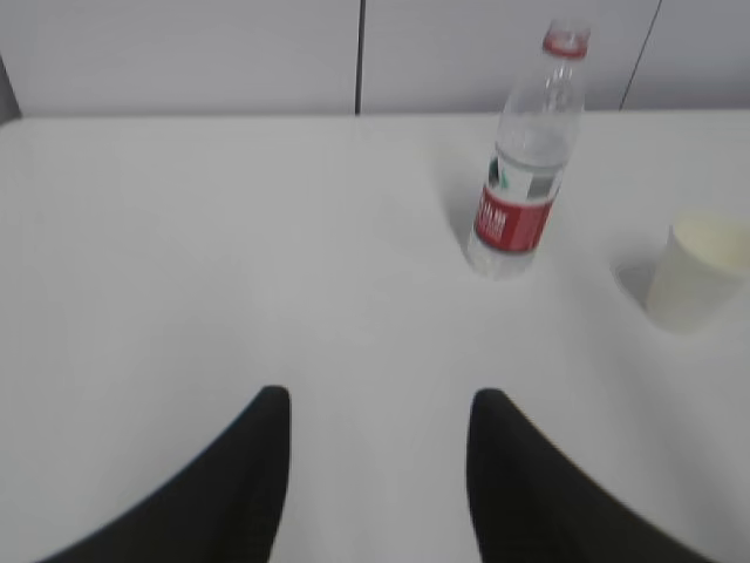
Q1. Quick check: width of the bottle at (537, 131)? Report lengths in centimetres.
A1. 5.8 centimetres

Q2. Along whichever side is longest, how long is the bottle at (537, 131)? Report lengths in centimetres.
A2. 21.9 centimetres

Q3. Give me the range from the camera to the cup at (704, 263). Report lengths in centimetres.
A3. 44.3 centimetres

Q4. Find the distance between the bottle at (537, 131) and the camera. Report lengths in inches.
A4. 17.3 inches

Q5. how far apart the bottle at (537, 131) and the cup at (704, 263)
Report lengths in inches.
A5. 6.4 inches

